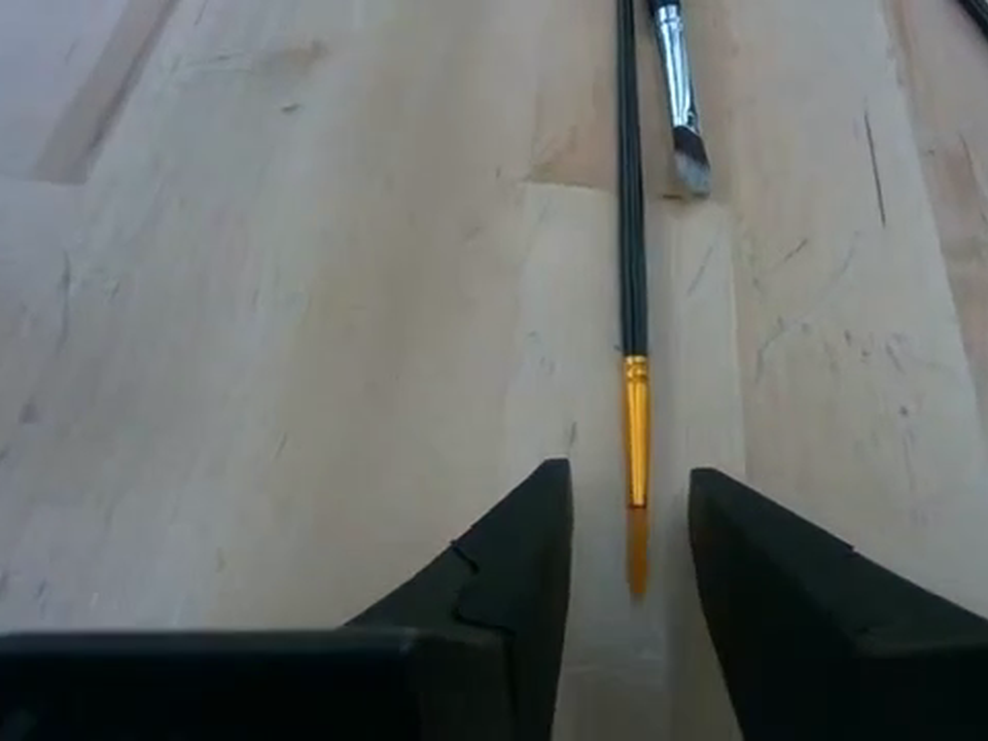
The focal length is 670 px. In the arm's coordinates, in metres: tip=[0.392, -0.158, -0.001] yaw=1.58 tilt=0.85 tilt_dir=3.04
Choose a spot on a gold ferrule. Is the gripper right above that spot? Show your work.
Gold ferrule: at (632, 422)
Where the gripper would land: (631, 492)
Error right in the picture: about -0.003 m
Error up in the picture: about 0.004 m
Picture right, in the arm's axes = (cos(yaw), sin(yaw)) = (cos(1.58), sin(1.58)) = (-0.009, 1.000)
Picture up, in the arm's axes = (-sin(yaw), cos(yaw)) = (-1.000, -0.009)
Move = error right * picture right + error up * picture up = -0.003 * (-0.009, 1.000) + 0.004 * (-1.000, -0.009) = (-0.004, -0.003) m
Target = tip + move = (0.392, -0.158) + (-0.004, -0.003) = (0.388, -0.161) m
Distance to move = sqrt((-0.004)^2 + (-0.003)^2) = 0.005 m
Lined up (within 0.02 m)? 0.005 < 0.02, so yes
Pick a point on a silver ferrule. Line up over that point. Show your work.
Silver ferrule: at (678, 83)
Where the gripper would land: (631, 492)
Error right in the picture: about 0.008 m
Error up in the picture: about 0.072 m
Picture right, in the arm's axes = (cos(yaw), sin(yaw)) = (cos(1.58), sin(1.58)) = (-0.009, 1.000)
Picture up, in the arm's axes = (-sin(yaw), cos(yaw)) = (-1.000, -0.009)
Move = error right * picture right + error up * picture up = 0.008 * (-0.009, 1.000) + 0.072 * (-1.000, -0.009) = (-0.072, 0.007) m
Target = tip + move = (0.392, -0.158) + (-0.072, 0.007) = (0.320, -0.151) m
Distance to move = sqrt((-0.072)^2 + 0.007^2) = 0.072 m
Lined up to begin with (within 0.02 m)? 0.072 >= 0.02, so no
